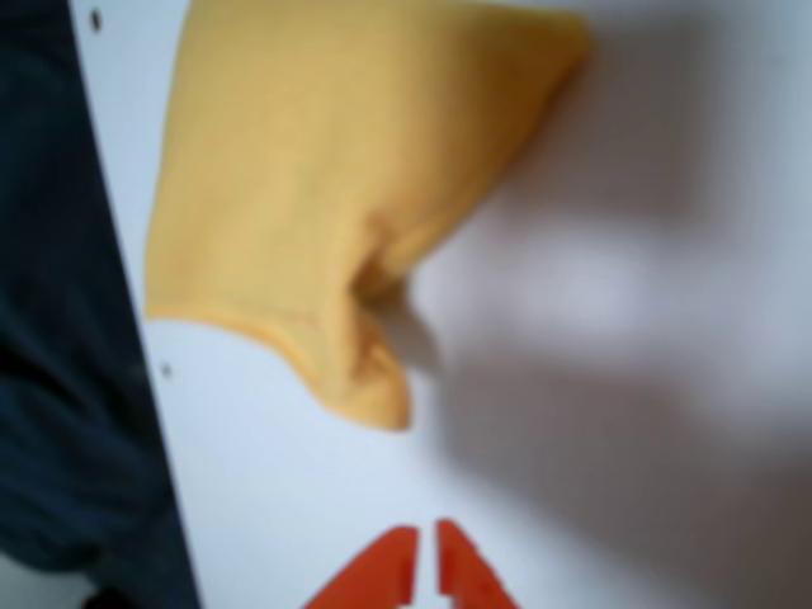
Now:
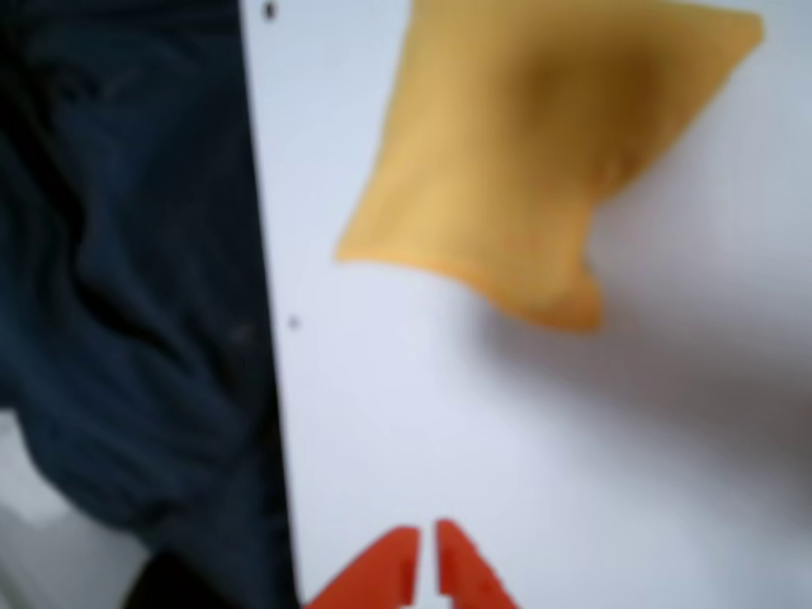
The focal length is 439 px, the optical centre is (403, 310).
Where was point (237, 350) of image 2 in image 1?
[140, 389]
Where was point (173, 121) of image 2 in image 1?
[39, 140]
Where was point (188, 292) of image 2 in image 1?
[75, 328]
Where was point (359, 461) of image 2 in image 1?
[248, 528]
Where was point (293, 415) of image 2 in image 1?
[181, 472]
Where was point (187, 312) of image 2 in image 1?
[77, 350]
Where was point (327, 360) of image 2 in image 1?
[202, 417]
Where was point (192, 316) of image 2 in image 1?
[83, 354]
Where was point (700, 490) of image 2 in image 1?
out of view
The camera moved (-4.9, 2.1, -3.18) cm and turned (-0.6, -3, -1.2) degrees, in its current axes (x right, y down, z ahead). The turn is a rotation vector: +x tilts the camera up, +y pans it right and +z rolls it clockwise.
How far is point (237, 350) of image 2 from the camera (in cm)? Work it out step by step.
In image 1: (140, 389)
Lens distortion: small
Without the rotation = (140, 389) rotated by (0.6, 3, 1.2) degrees = (169, 377)
Disparity in x = 169 − 237 = -68 px
Pixels from centre = 169 − 403 = -234 px
Depth = (focal length × move right − pixels from centre × move ahead) ÷ disparity = (439 × (-4.9) − (-234) × (-3.18)) ÷ (-68) = (-2151.1 − 744.12) ÷ (-68) = -2895.22 ÷ (-68) = 42.6 cm
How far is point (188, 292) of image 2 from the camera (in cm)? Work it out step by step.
In image 1: (75, 328)
Lens distortion: small
Without the rotation = (75, 328) rotated by (0.6, 3, 1.2) degrees = (109, 316)
Disparity in x = 109 − 188 = -79 px
Pixels from centre = 109 − 403 = -294 px
Depth = (focal length × move right − pixels from centre × move ahead) ÷ disparity = (439 × (-4.9) − (-294) × (-3.18)) ÷ (-79) = (-2151.1 − 934.92) ÷ (-79) = -3086.02 ÷ (-79) = 39.1 cm
